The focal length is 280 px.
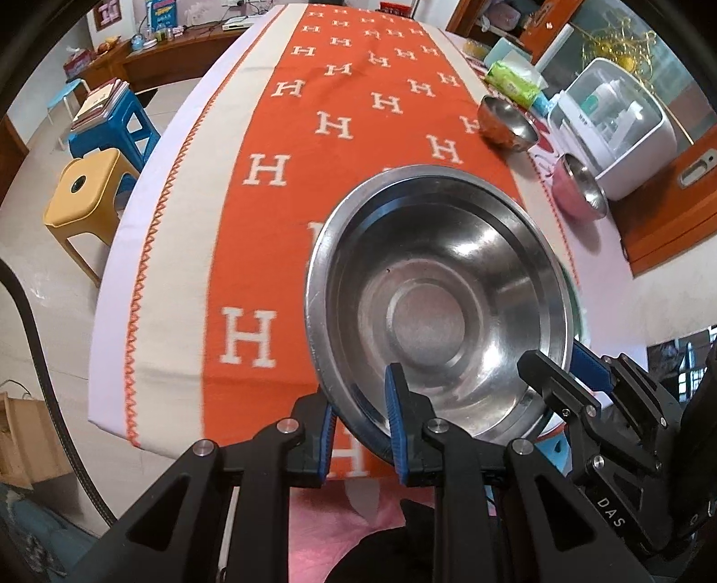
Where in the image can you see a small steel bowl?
(506, 122)

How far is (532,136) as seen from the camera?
341 mm

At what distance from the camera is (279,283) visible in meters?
0.23

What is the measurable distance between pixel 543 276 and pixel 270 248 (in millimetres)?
216

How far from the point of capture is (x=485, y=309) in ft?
0.55

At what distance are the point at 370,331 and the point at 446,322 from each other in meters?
0.05

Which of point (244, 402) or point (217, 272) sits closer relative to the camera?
point (244, 402)

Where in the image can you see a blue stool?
(110,127)

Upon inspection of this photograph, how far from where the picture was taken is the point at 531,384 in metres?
0.12

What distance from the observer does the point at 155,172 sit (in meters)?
0.24

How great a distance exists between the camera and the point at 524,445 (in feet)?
0.20

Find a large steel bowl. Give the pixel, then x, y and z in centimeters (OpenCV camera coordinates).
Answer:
(436, 308), at (4.7, 1.0, 16.3)

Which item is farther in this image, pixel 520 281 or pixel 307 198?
pixel 307 198

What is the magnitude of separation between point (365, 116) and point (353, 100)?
42mm

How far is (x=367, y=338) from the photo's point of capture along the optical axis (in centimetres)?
14.7

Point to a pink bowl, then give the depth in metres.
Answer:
(578,192), 0.303 metres

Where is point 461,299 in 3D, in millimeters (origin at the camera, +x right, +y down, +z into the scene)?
(65, 4, 167)

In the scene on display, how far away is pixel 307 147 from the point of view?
28.6 centimetres

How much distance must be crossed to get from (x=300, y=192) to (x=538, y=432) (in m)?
0.28

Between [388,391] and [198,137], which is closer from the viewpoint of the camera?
[388,391]

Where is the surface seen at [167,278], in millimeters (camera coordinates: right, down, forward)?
(-172, -13, 209)

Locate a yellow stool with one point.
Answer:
[86, 195]
